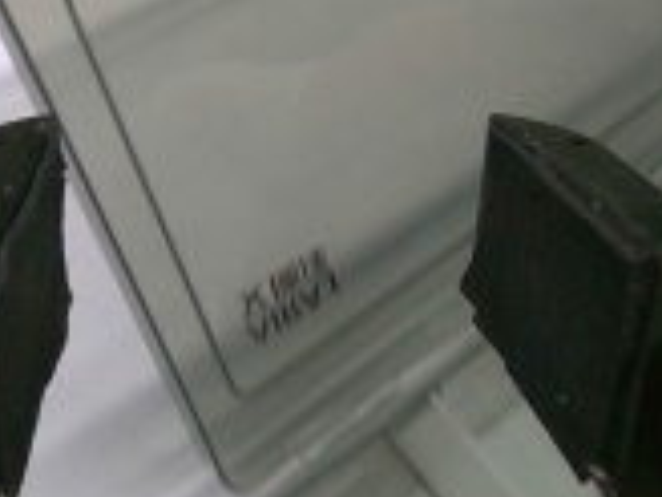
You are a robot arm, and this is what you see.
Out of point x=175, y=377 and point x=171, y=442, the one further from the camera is point x=171, y=442.
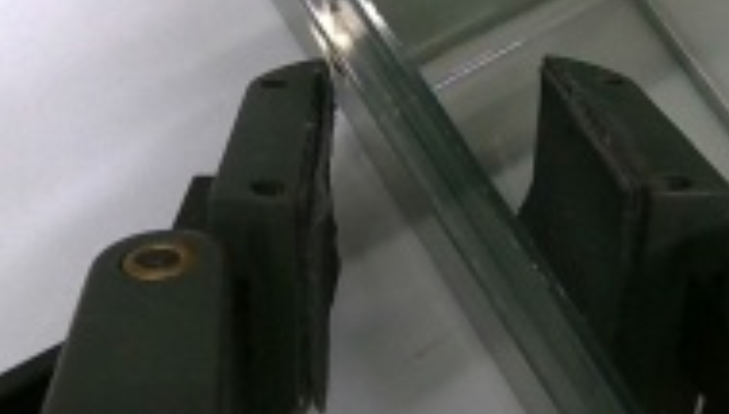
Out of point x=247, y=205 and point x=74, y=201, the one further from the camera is point x=74, y=201.
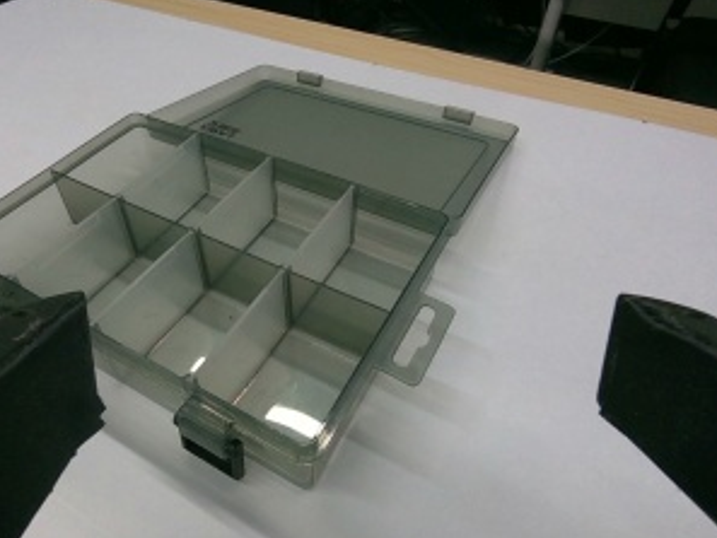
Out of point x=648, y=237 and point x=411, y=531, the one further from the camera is point x=648, y=237.
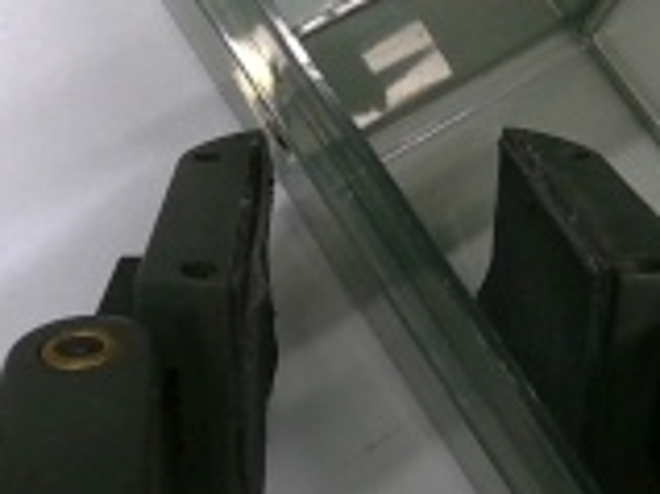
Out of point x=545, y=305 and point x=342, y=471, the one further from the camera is point x=342, y=471.
